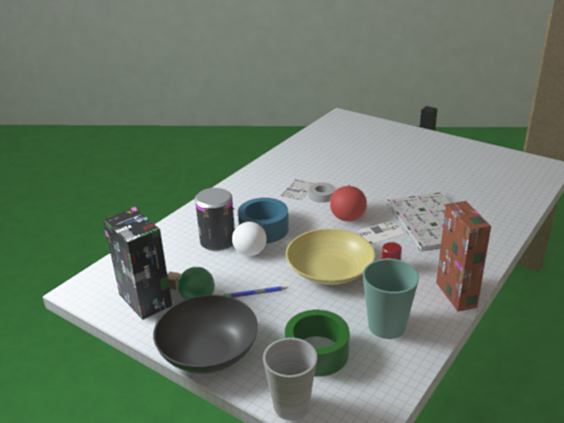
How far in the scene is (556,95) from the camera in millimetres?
2324

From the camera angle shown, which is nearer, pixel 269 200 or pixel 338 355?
pixel 338 355

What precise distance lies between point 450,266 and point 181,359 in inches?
18.98

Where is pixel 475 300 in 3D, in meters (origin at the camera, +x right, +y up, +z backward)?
(0.334, -0.153, -1.097)

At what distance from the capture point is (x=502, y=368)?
2238mm

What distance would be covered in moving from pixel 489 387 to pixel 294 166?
1.147 meters

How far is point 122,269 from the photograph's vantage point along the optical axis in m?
1.092

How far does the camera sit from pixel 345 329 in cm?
100.4

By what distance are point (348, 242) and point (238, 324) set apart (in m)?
0.306

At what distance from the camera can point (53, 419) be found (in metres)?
2.109

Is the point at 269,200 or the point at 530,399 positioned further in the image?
the point at 530,399

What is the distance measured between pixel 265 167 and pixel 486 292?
646 mm

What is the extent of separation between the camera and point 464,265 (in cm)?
104.8

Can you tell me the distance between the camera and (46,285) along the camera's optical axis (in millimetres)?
2723

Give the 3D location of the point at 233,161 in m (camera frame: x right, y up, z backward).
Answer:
(-0.281, 0.286, -3.646)

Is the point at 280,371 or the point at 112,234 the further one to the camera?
the point at 112,234

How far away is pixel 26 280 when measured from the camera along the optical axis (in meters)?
2.753
